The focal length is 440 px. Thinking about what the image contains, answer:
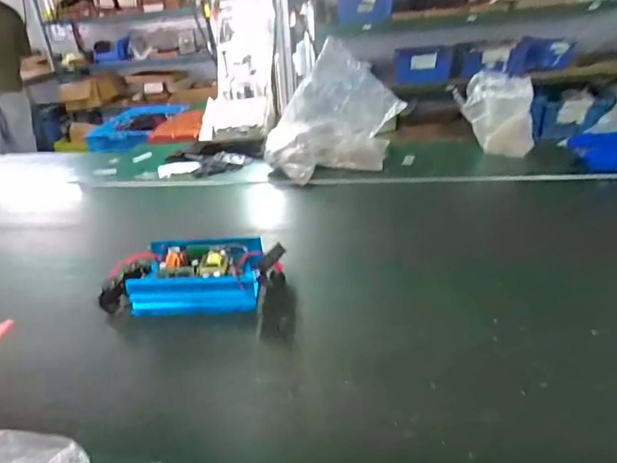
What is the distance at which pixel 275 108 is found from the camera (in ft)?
4.34

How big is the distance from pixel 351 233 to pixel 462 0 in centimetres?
152.2

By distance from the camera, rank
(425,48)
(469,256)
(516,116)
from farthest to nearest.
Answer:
(425,48) > (469,256) > (516,116)

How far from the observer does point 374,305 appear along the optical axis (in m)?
1.30

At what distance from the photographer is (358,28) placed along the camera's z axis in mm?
2420

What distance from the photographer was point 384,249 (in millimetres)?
1281

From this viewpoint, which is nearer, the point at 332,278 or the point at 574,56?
the point at 332,278

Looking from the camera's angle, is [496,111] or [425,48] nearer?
[496,111]

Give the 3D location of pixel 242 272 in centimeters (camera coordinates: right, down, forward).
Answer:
(-12.0, 7.4, 79.4)

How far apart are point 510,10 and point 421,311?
165.0cm

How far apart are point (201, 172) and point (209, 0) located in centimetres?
58.6

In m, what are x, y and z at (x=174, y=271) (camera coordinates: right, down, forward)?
(-0.235, 0.070, 0.760)

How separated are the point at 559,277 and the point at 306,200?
2.169 ft

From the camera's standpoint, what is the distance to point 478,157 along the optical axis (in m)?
1.21

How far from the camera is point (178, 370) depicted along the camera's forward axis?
2.476 feet

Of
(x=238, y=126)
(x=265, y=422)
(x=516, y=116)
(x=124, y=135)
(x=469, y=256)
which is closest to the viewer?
(x=265, y=422)

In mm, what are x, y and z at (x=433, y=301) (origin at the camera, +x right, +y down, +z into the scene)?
(345, 197, 1267)

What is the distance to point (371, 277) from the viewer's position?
1.31m

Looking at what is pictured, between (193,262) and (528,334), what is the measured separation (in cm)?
92.6

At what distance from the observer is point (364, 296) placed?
4.423 ft

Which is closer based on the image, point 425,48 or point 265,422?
point 265,422

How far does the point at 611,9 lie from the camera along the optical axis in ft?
6.80

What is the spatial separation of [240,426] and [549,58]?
2336 mm
